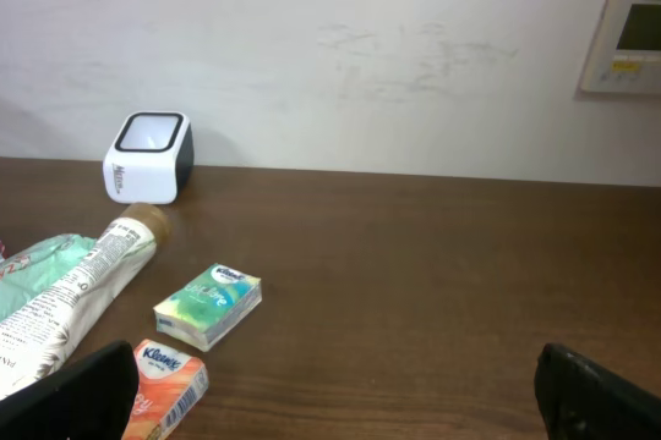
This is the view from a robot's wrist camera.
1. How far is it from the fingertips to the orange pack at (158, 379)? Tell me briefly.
From the fingertips, the distance to the orange pack at (158, 379) comes to 8.3 inches.
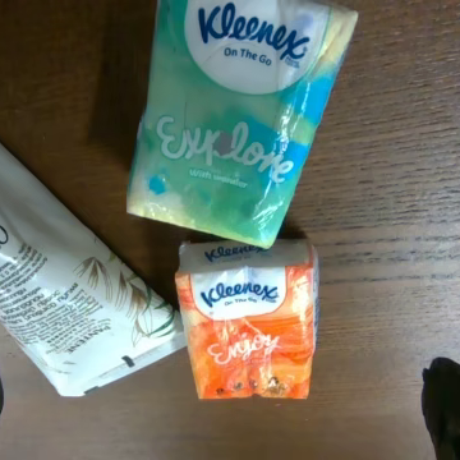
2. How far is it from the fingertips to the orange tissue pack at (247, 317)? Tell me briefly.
From the fingertips, the distance to the orange tissue pack at (247, 317) comes to 2.9 inches.
